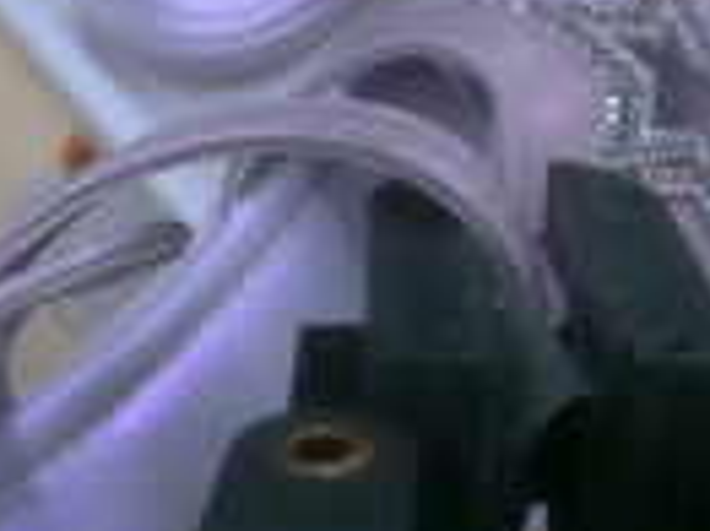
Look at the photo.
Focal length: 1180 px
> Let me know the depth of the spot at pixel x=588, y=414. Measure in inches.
3.4
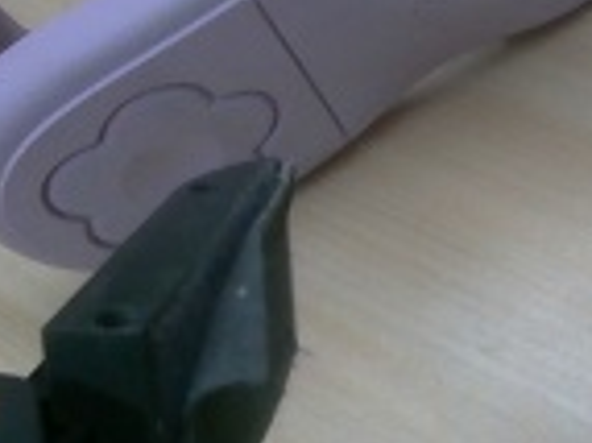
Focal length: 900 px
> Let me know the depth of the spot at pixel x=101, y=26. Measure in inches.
5.3
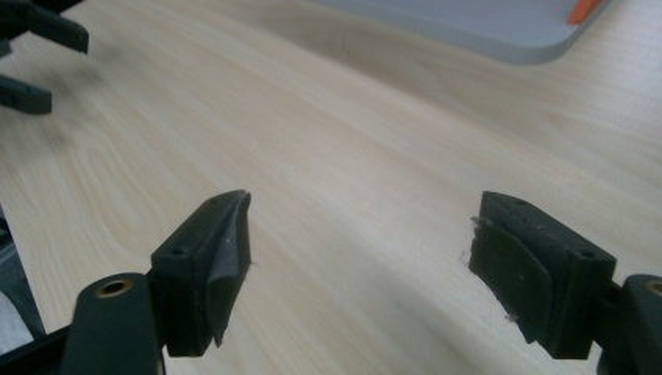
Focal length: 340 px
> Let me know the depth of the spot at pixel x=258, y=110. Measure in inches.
9.1
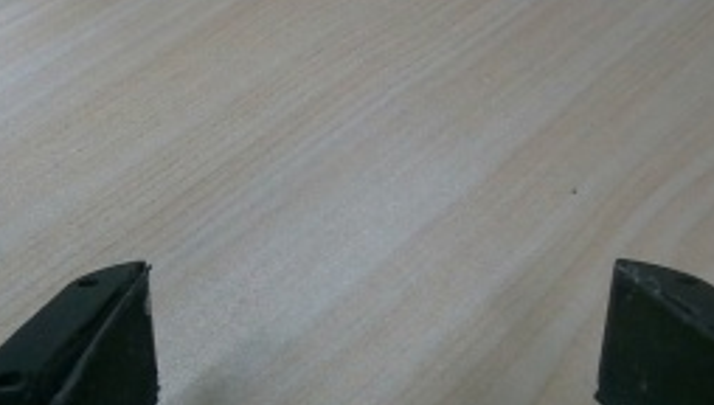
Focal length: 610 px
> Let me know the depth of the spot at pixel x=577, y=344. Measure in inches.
4.7
